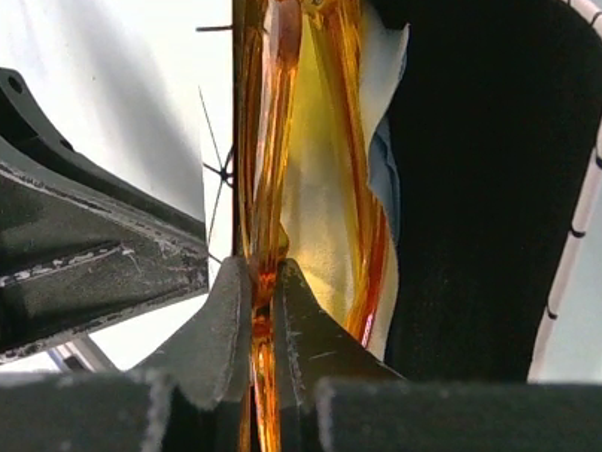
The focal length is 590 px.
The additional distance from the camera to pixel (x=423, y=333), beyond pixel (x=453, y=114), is 0.025 metres.
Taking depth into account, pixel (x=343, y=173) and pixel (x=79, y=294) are 0.100 metres apart.
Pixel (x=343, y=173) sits 0.135 metres from the camera.
